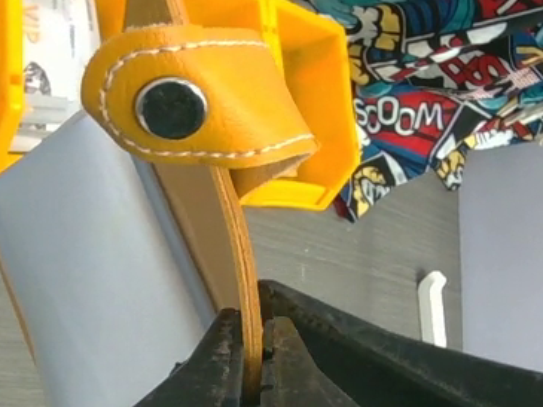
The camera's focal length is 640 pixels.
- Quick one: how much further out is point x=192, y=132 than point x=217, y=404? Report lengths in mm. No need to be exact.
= 36
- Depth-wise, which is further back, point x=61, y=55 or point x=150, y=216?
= point x=61, y=55
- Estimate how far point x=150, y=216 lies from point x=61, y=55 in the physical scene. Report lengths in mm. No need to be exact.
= 324
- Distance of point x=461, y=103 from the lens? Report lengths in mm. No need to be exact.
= 823
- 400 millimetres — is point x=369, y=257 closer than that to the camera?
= no
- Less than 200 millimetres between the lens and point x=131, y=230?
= yes
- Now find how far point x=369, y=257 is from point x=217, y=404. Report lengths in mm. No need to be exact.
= 695
